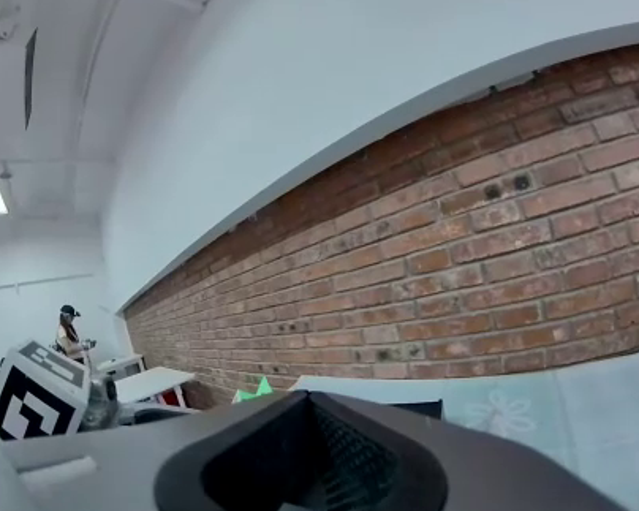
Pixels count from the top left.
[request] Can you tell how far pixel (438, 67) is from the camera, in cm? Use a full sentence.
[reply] The z-distance from the camera to pixel (438, 67) is 39.6 centimeters.
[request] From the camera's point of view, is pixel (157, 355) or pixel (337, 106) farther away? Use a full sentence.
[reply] As for pixel (337, 106) and pixel (157, 355), the farther away is pixel (157, 355).
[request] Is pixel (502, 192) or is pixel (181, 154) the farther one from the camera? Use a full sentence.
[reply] In terms of distance to the camera, between pixel (502, 192) and pixel (181, 154) the larger belongs to pixel (181, 154).
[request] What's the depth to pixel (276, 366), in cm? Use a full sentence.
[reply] The scene depth at pixel (276, 366) is 93.4 centimeters.
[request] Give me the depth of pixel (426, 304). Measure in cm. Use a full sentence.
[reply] Looking through the camera, pixel (426, 304) is about 57.9 centimeters away.
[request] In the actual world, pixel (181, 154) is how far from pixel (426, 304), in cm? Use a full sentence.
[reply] The vector from pixel (181, 154) to pixel (426, 304) has a length of 124.7 centimeters.
